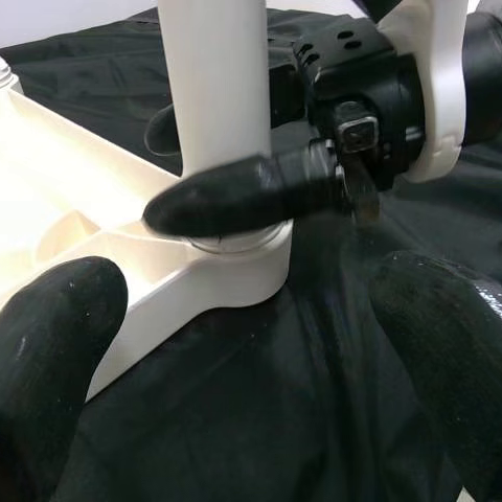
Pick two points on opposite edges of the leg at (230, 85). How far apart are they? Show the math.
Physical size ~ 3.5 cm
Edge pixels: (171, 88), (268, 84)
Apparent size = sqrt((268 - 171)**2 + (88 - 84)**2) = 97 px
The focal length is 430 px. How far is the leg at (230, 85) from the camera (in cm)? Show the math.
Distance = focal length * physical size / apparent size = 430 * 3.5 / 97 = 15.5 cm
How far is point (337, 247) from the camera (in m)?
0.23
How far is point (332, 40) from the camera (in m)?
0.15
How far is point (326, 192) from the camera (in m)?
0.14
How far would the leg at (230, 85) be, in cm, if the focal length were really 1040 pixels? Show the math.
Distance = focal length * physical size / apparent size = 1040 * 3.5 / 97 = 37.5 cm
